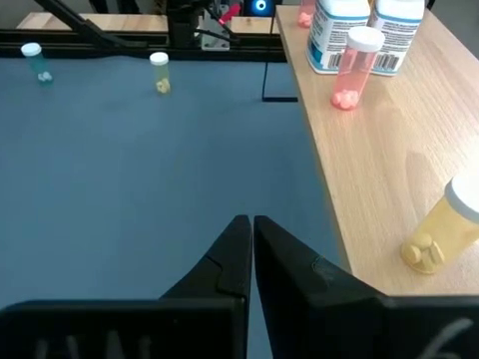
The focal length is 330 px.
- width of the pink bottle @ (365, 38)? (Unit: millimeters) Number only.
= 24
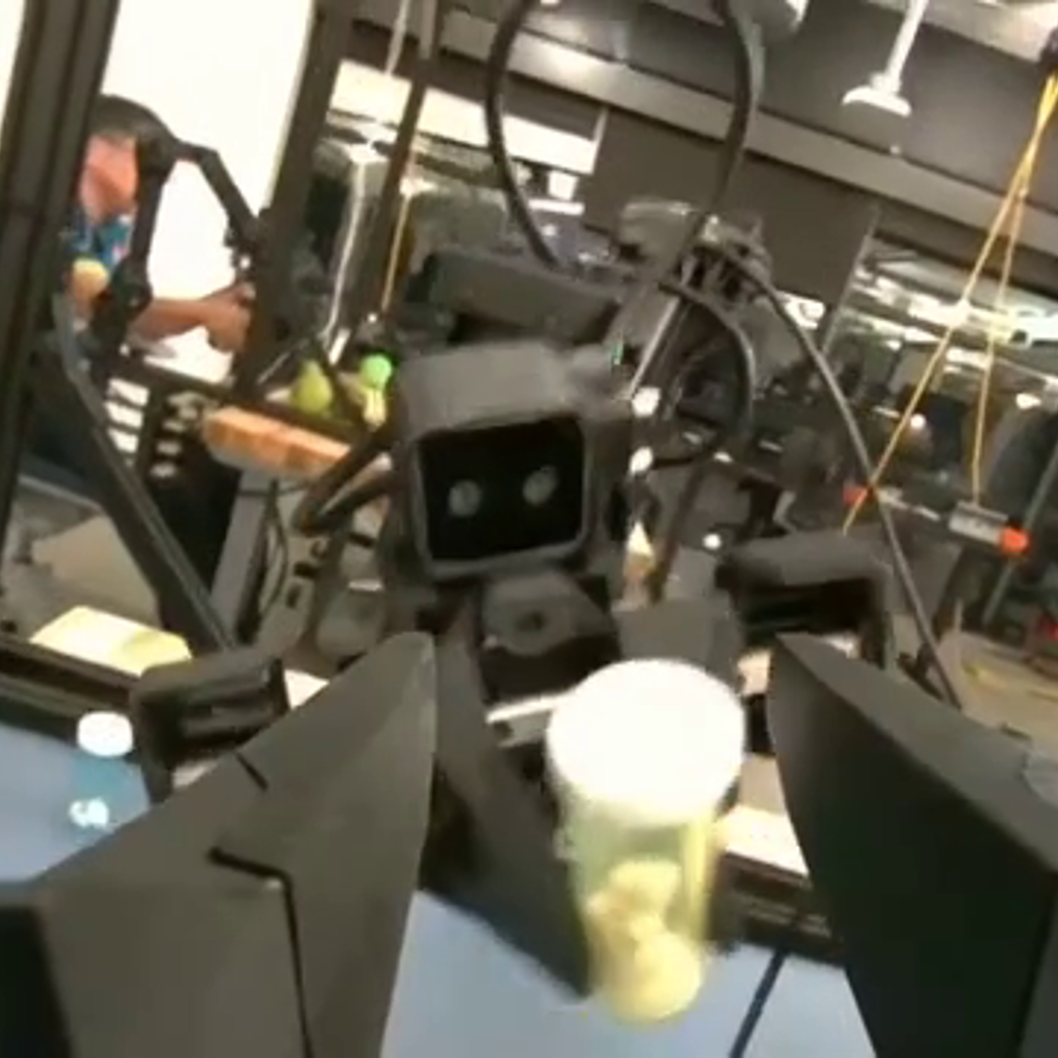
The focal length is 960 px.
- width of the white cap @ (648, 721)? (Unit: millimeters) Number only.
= 28
